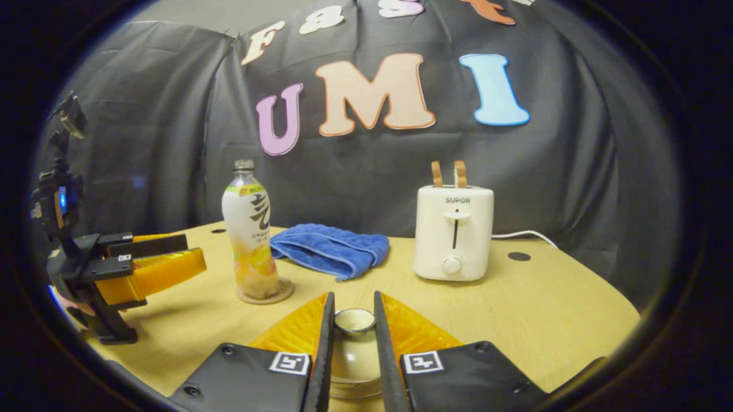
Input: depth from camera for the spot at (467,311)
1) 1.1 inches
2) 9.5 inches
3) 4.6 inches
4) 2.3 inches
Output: 2
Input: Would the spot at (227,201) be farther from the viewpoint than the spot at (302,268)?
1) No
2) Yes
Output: 1
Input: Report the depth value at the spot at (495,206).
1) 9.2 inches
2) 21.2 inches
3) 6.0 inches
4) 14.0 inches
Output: 2
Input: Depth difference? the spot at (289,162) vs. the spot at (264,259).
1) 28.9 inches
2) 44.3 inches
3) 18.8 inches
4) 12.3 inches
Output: 3
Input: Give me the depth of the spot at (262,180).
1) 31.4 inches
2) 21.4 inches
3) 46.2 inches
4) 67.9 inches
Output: 1
